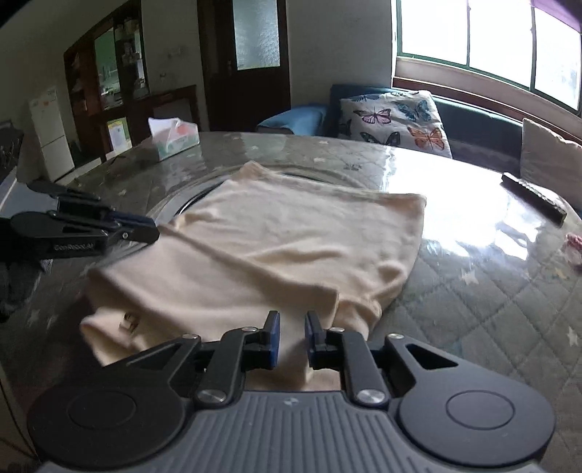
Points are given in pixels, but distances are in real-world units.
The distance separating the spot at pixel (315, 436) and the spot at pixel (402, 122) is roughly 1634 mm.
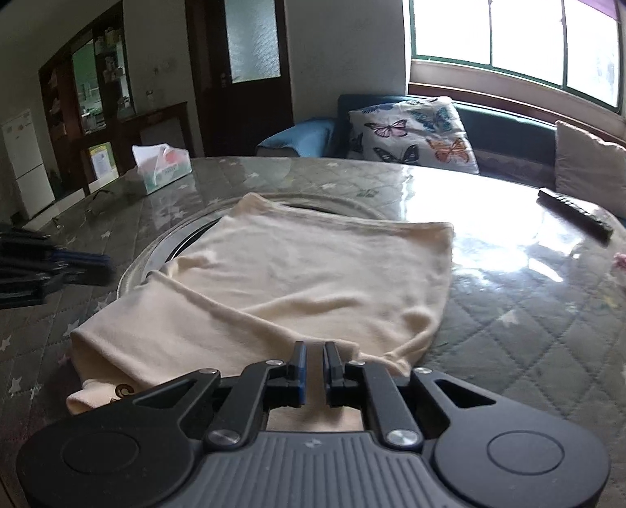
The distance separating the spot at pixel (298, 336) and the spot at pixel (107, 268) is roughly 160 mm.
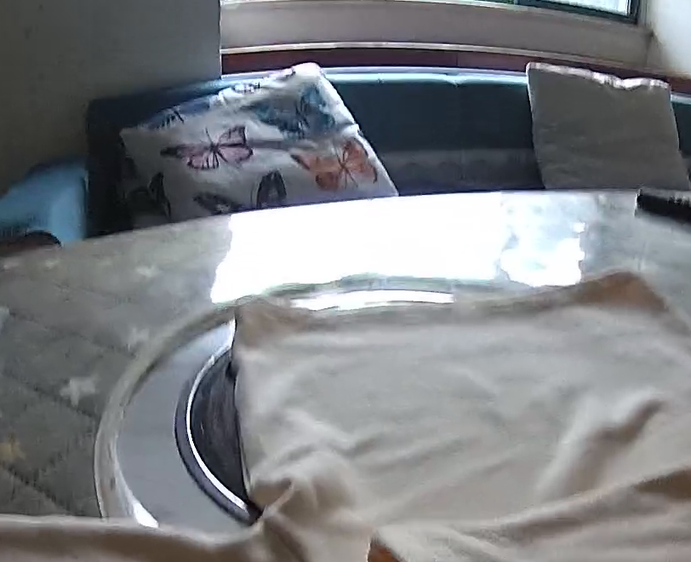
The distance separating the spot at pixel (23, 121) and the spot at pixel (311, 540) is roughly 2007 mm.
